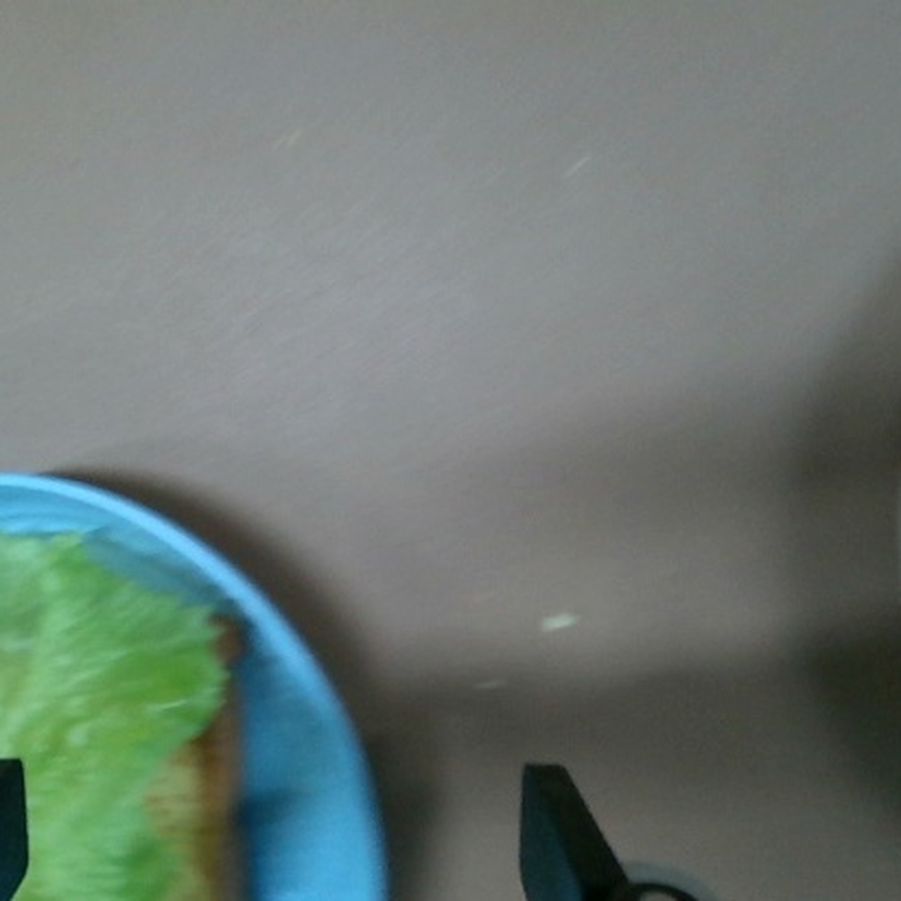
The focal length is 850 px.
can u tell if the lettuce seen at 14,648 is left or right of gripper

left

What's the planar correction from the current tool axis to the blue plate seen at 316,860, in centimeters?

0.5 cm right / 5.0 cm down

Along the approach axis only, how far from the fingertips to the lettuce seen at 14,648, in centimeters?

roughly 5.5 cm

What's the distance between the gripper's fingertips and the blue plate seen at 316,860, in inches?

roughly 3.0 in

